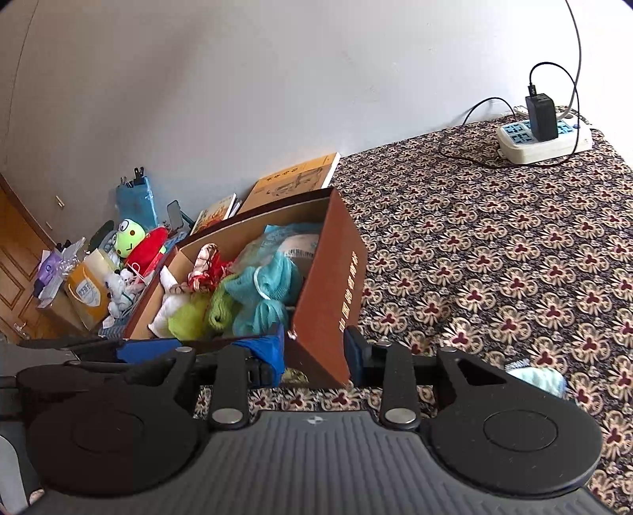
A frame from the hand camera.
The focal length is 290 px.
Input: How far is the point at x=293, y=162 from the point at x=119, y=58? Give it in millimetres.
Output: 669 millimeters
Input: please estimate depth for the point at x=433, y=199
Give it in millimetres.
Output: 417 millimeters
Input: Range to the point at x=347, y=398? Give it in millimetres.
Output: 269 millimeters
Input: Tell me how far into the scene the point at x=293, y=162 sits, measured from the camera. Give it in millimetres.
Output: 743 millimeters
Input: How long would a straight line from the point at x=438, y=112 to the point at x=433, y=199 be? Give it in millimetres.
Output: 269 millimeters
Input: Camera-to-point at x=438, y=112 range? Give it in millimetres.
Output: 542 millimeters
